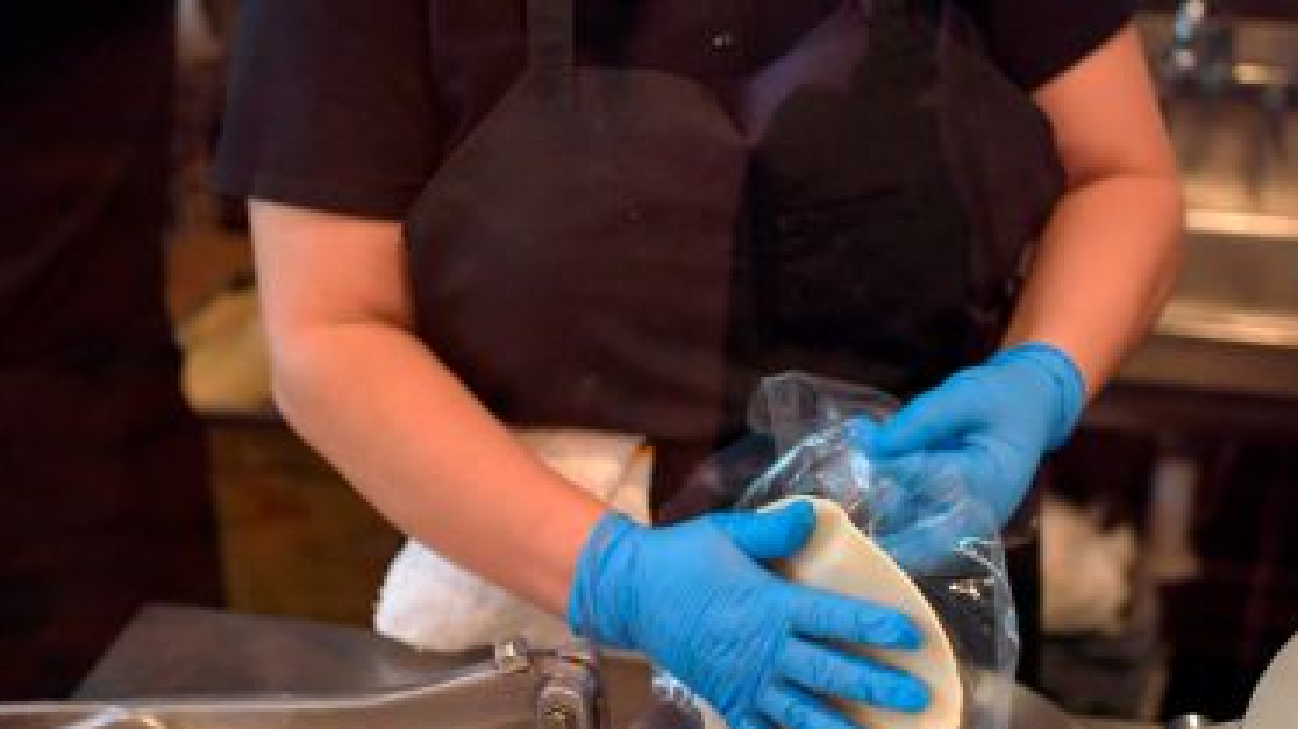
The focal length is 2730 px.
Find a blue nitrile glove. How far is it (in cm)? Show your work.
Position in the image: (744, 629)
Edges: (591, 538), (915, 709)
Apparent size = sqrt((915 - 591)^2 + (709 - 538)^2) = 366 px
True size ≈ 16.8 cm
Distance = focal length * true size / apparent size = 2730 * 16.8 / 366 = 125.3 cm
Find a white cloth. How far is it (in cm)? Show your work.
Position in the image: (483, 605)
Edges: (406, 643), (640, 441)
Apparent size = sqrt((640 - 406)^2 + (643 - 441)^2) = 309 px
True size ≈ 16.6 cm
Distance = focal length * true size / apparent size = 2730 * 16.6 / 309 = 146.7 cm
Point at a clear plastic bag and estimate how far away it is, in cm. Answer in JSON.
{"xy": [950, 591], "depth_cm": 127.2}
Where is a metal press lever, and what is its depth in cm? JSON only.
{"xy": [326, 720], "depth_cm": 133.4}
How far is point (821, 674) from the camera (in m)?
1.222
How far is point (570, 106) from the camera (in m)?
1.375
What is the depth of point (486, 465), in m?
1.356
